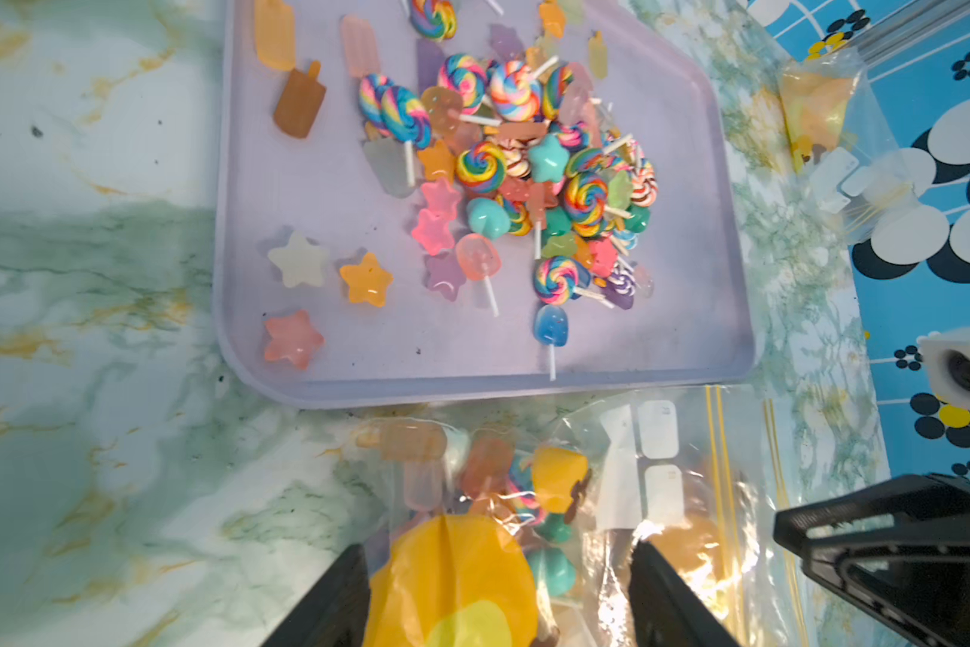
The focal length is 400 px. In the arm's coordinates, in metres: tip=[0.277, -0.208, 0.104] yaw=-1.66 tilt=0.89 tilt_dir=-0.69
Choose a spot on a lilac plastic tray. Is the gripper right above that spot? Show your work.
Lilac plastic tray: pixel (427, 348)
Going straight down, the gripper lands at: (381, 516)
Offset right in the image ≈ 0.022 m
Offset up in the image ≈ 0.067 m
Image right, in the arm's axes = (cos(yaw), sin(yaw)) = (cos(-1.66), sin(-1.66)) = (-0.089, -0.996)
Image up, in the arm's axes = (-sin(yaw), cos(yaw)) = (0.996, -0.089)
Move = offset right · image right + offset up · image up = 0.022 · (-0.089, -0.996) + 0.067 · (0.996, -0.089) = (0.065, -0.028) m
Target = tip + move = (0.277, -0.208) + (0.065, -0.028) = (0.342, -0.236) m
Distance to move = √(0.065² + (-0.028)²) = 0.071 m
Lined up (within 0.02 m)? 0.071 ≥ 0.02, so no
